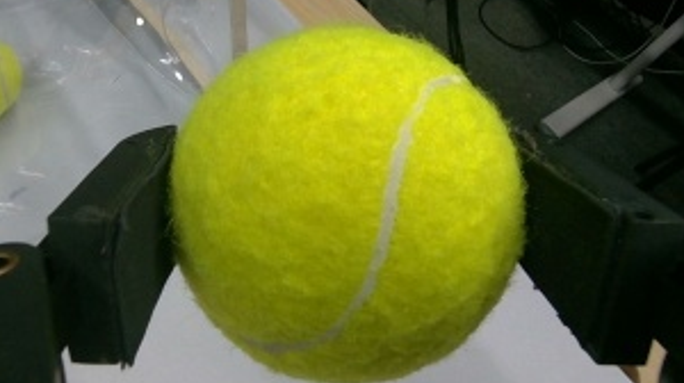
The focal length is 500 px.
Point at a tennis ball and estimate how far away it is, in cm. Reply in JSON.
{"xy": [347, 181], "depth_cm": 7.0}
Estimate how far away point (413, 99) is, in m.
0.07
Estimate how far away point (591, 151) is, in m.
1.34
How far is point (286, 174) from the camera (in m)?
0.07
